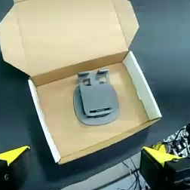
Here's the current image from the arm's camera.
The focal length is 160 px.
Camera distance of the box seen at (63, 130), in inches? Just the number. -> 10.5
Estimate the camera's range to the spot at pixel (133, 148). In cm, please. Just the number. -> 28.7
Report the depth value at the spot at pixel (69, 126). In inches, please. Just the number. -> 10.7
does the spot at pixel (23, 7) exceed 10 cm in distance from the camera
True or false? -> true
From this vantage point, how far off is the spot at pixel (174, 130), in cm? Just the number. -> 31.5
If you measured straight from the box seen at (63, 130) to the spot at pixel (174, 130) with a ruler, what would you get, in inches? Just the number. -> 9.3
